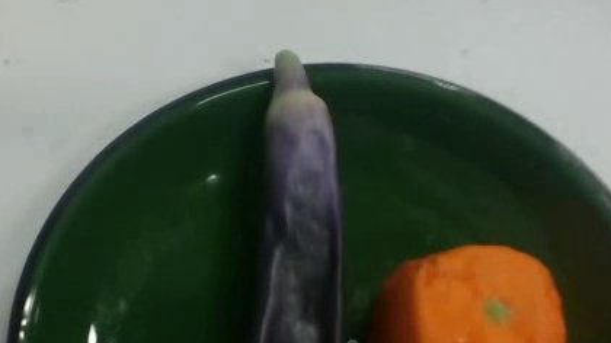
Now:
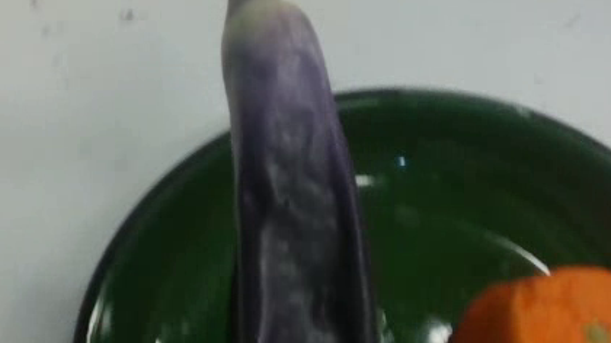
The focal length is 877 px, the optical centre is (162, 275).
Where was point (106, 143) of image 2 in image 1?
[45, 124]
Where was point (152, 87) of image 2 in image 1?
[89, 67]
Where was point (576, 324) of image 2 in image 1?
[476, 301]
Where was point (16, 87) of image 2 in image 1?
out of view
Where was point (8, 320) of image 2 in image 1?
out of view
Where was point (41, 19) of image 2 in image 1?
out of view
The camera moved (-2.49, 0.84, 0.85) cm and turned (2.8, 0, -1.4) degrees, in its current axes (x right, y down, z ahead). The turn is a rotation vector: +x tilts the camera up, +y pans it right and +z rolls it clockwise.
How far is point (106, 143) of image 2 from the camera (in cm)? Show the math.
In image 1: (45, 124)
Lens distortion: small
Without the rotation = (45, 124) rotated by (-2.8, 0, 1.4) degrees = (49, 165)
Parallax in x = 49 - 106 = -57 px
Pixels from centre = 49 - 162 = -113 px
Depth = (focal length * move right - pixels from centre * move ahead) / parallax = (877 * (-2.49) - (-113) * 0.85) / (-57) = (-2183.73 - (-96.05)) / (-57) = -2087.68 / (-57) = 36.6 cm
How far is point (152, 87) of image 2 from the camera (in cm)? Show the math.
In image 1: (89, 67)
Lens distortion: small
Without the rotation = (89, 67) rotated by (-2.8, 0, 1.4) degrees = (94, 110)
Parallax in x = 94 - 152 = -58 px
Pixels from centre = 94 - 162 = -68 px
Depth = (focal length * move right - pixels from centre * move ahead) / parallax = (877 * (-2.49) - (-68) * 0.85) / (-58) = (-2183.73 - (-57.8)) / (-58) = -2125.93 / (-58) = 36.7 cm
